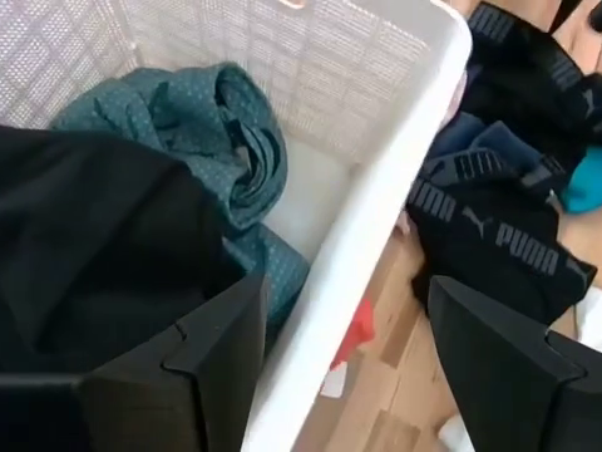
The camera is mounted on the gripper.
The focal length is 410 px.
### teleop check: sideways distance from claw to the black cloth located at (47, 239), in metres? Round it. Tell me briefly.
About 0.14 m to the left.

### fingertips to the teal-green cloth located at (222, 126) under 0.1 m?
no

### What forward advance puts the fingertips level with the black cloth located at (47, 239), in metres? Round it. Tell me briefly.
Looks like 0.09 m.

